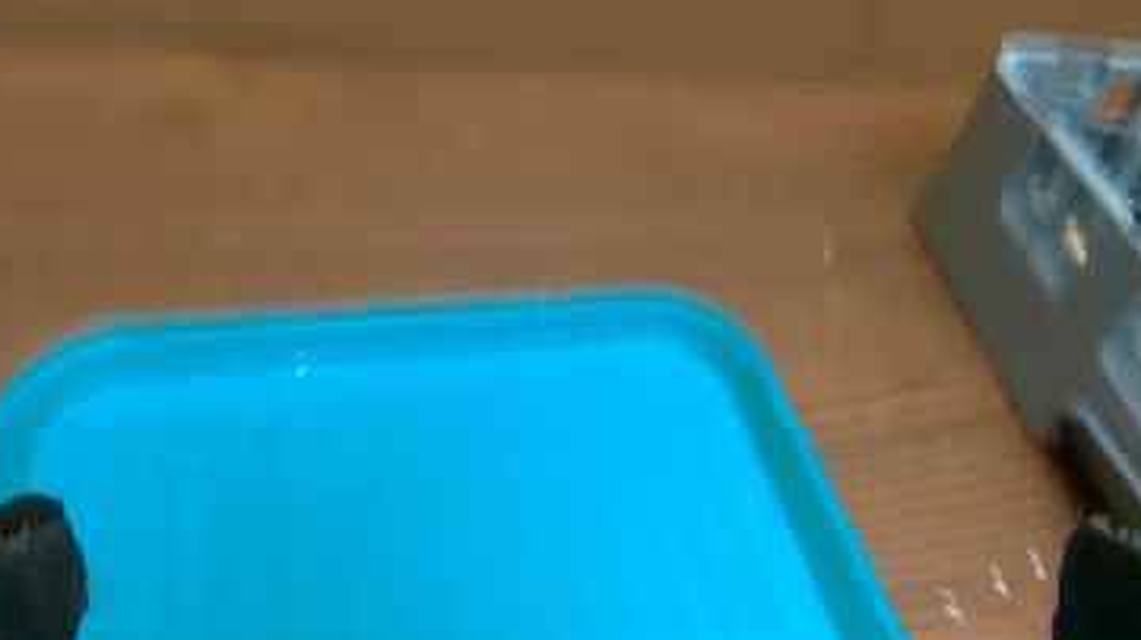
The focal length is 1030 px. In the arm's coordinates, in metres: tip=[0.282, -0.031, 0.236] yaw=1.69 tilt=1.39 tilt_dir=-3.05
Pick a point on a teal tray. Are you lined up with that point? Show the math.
Teal tray: pixel (413, 537)
Going straight down, the gripper lands: below the picture
Offset right in the picture ~ -0.019 m
Offset up in the picture ~ 0.164 m
Picture right, in the arm's axes = (cos(yaw), sin(yaw)) = (cos(1.69), sin(1.69)) = (-0.119, 0.993)
Picture up, in the arm's axes = (-sin(yaw), cos(yaw)) = (-0.993, -0.119)
Move = offset right * picture right + offset up * picture up = -0.019 * (-0.119, 0.993) + 0.164 * (-0.993, -0.119) = (-0.161, -0.038) m
New position = tip + move = (0.282, -0.031) + (-0.161, -0.038) = (0.121, -0.069) m
Distance to move = sqrt((-0.161)**2 + (-0.038)**2) = 0.165 m
Lined up (within 0.02 m)? 0.165 >= 0.02, so no
